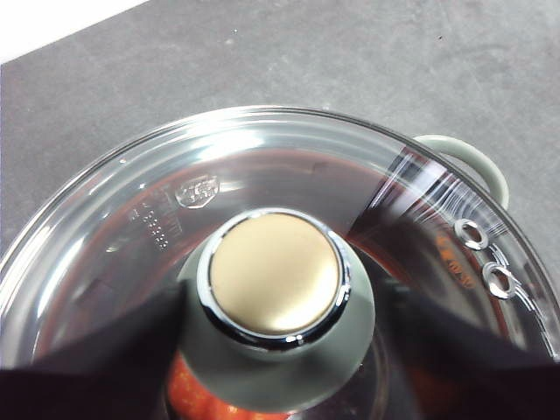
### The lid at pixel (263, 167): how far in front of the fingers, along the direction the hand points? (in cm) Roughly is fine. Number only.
10

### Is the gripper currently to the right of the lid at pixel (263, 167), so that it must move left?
yes

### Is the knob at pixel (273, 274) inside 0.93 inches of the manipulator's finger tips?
yes

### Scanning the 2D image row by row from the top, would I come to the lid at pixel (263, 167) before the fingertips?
yes

